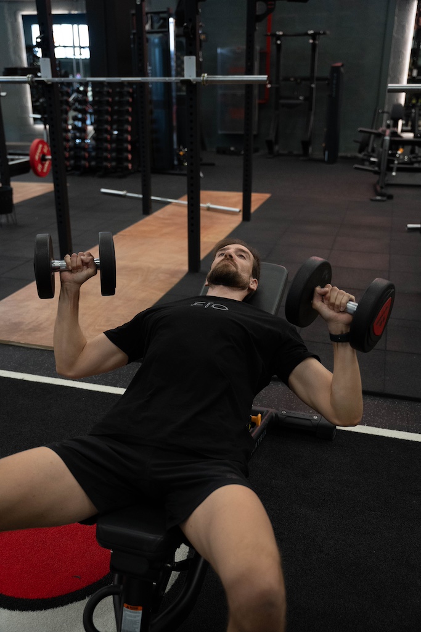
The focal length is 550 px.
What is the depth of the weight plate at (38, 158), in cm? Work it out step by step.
Edges: (39, 138), (40, 177)
Real size ≈ 37.0 cm
Size in pixels = sqrt((40 - 39)^2 + (177 - 138)^2) = 39 px
Distance = focal length * real size / size in pixels = 550 * 37.0 / 39 = 521.8 cm
